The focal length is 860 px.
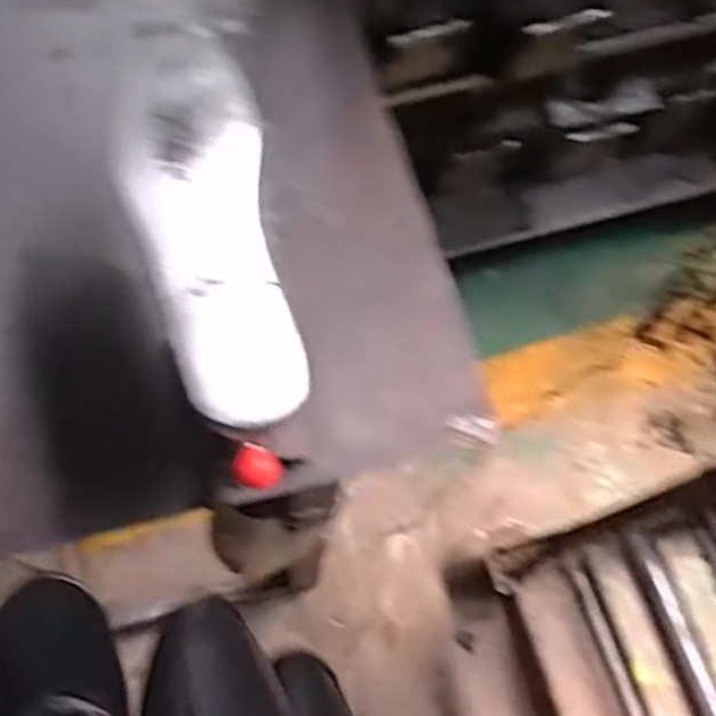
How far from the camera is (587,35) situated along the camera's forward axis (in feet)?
3.822

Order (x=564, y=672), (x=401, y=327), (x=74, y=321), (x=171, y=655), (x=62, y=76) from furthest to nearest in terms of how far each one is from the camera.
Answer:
(x=564, y=672)
(x=62, y=76)
(x=401, y=327)
(x=74, y=321)
(x=171, y=655)

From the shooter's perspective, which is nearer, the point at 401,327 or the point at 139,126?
the point at 139,126

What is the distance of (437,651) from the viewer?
4.313 feet

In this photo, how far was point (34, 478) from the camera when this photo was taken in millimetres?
624

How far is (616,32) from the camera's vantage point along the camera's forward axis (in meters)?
1.164

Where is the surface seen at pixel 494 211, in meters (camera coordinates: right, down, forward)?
(0.212, -0.239, 1.419)

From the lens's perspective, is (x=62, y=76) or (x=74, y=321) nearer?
(x=74, y=321)

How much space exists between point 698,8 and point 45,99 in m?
0.890

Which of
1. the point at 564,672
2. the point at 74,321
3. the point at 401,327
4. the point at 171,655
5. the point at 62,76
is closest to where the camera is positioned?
the point at 171,655

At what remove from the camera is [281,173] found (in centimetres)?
75.2

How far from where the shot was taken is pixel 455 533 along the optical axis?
140.0 centimetres

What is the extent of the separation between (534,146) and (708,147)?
1.055 feet

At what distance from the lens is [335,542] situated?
1.348 metres

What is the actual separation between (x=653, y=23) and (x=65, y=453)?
0.971 m

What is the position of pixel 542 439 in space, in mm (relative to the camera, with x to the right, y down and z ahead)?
(289, 129, 1449)

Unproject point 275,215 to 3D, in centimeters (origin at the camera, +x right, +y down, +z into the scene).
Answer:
(-7.4, -12.4, 73.8)

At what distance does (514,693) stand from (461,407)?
764 millimetres

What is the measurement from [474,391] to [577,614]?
2.305 feet

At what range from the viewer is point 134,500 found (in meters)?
0.638

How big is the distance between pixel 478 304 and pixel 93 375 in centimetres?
100.2

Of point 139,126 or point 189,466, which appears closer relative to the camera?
point 139,126

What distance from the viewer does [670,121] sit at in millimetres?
1388
